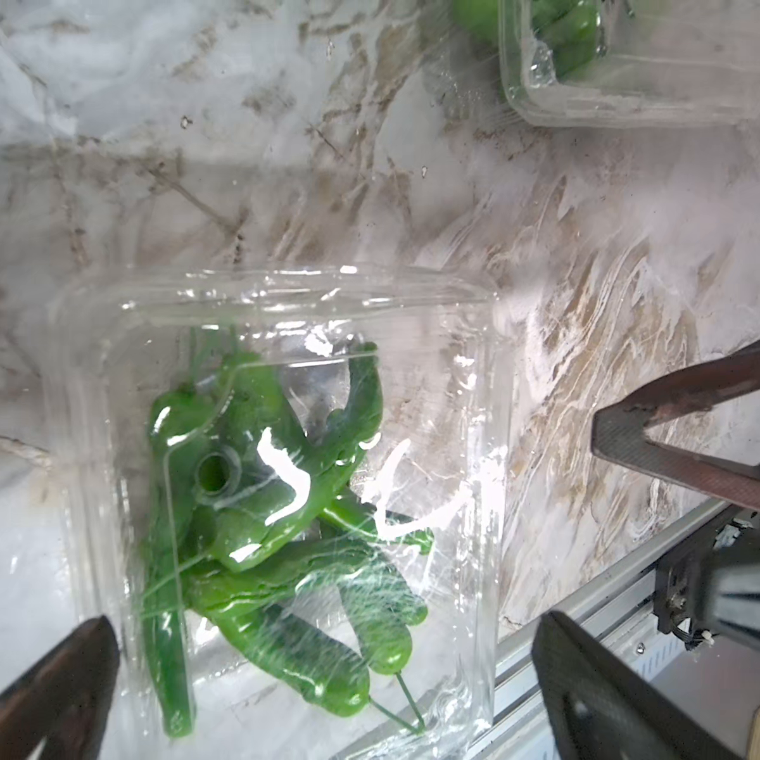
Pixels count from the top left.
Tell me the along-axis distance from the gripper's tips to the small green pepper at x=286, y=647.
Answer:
30 mm
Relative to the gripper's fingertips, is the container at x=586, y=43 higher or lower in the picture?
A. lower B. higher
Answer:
B
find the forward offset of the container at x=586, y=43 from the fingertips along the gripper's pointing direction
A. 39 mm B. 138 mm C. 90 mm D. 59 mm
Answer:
B
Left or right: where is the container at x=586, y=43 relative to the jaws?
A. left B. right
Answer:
B
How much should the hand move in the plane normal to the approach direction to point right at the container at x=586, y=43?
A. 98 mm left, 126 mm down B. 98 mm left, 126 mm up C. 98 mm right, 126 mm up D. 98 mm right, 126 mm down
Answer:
C
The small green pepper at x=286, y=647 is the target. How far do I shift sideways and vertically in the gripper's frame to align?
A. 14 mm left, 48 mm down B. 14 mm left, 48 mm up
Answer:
A
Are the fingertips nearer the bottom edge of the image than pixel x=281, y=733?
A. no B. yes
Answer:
A
